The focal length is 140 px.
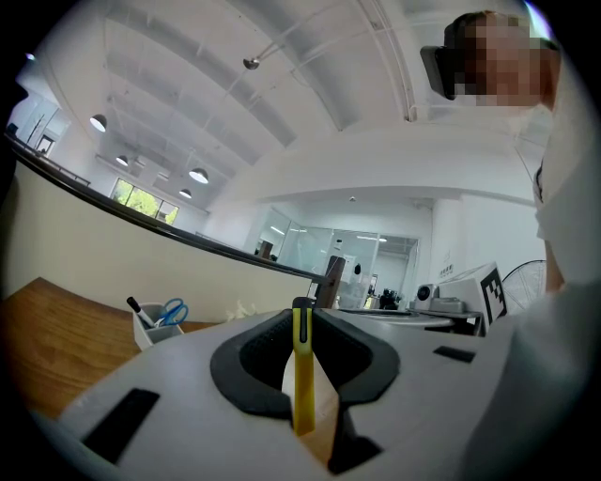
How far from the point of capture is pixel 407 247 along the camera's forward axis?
3.430 meters

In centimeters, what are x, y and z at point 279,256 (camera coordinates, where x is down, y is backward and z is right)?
(49.3, -413.3, -63.7)

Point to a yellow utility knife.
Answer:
[302, 376]

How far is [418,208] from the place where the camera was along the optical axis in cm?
269.0

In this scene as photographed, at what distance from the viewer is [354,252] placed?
11.073 feet

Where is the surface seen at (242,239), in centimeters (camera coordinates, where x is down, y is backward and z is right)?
(-0.7, -328.6, -141.0)

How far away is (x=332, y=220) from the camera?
12.773ft

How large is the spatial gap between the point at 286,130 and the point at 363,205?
266.3 centimetres

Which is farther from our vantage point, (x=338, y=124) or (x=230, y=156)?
(x=230, y=156)

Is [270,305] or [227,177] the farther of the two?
[227,177]

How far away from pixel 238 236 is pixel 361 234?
3.097 meters

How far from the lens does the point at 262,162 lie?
3512 millimetres

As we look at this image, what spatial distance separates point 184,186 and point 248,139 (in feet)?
11.573

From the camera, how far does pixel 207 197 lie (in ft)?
17.042

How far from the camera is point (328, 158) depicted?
211.2 centimetres

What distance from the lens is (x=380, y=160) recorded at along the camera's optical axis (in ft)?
5.050

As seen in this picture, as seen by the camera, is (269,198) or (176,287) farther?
(269,198)

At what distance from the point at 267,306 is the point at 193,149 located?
5218 mm
